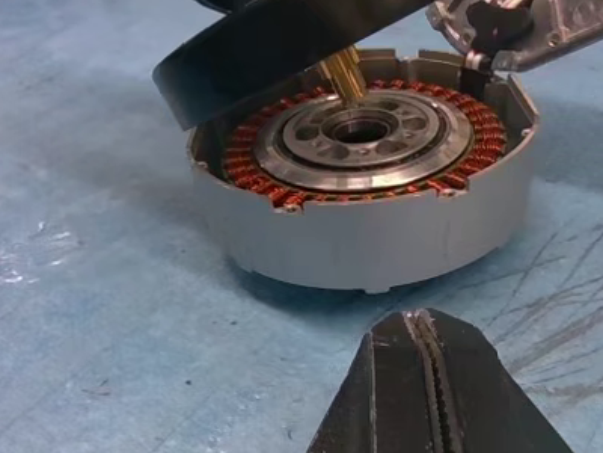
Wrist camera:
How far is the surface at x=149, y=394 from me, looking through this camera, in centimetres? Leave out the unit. 14.0
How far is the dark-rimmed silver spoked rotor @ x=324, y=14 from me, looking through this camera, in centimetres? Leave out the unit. 11.9
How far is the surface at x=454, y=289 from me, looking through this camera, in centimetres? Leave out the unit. 15.5
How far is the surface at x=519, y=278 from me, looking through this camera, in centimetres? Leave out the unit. 15.5
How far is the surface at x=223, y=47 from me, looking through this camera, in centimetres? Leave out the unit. 12.7
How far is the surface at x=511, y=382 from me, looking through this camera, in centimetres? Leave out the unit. 7.6
